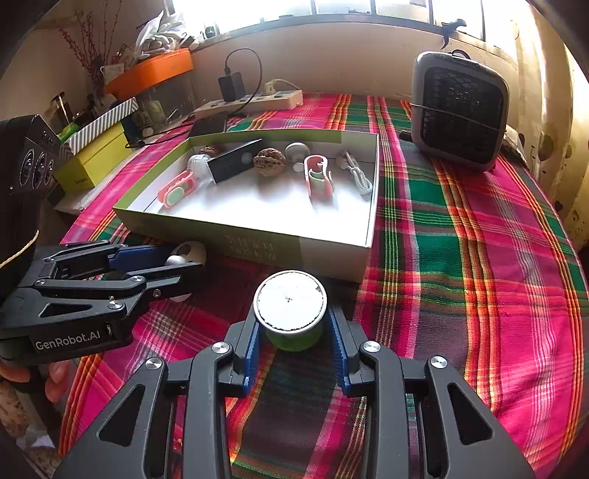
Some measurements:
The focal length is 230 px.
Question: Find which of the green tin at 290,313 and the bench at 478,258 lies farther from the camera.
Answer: The bench.

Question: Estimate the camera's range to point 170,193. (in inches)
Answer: Roughly 8.1 in.

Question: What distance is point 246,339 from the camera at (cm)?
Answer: Roughly 8.5 cm.

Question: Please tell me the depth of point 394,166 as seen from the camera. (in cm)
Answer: Roughly 21.5 cm.

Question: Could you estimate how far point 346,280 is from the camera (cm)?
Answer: Roughly 13.7 cm.

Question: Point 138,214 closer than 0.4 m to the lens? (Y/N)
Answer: Y.

